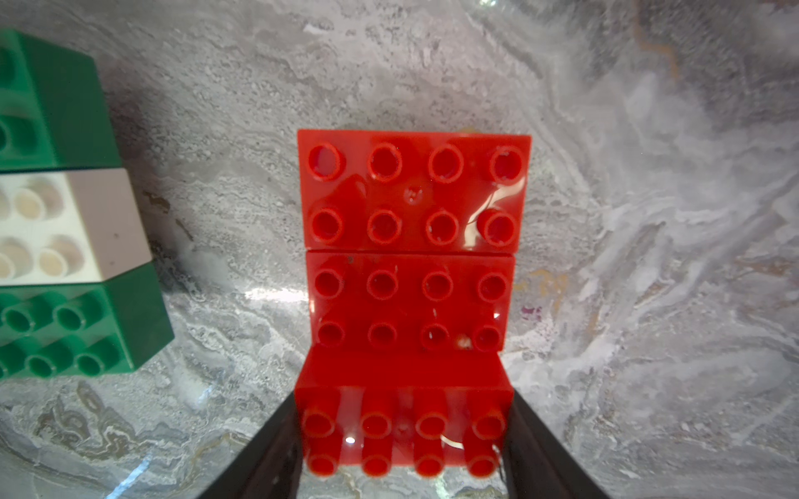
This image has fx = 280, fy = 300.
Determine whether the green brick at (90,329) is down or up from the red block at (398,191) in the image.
Down.
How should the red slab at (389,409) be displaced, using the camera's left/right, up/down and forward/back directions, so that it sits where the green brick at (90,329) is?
Left 9.9 centimeters; up 1.8 centimeters; forward 1.2 centimeters.
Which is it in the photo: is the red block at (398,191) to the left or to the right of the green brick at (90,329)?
Right.
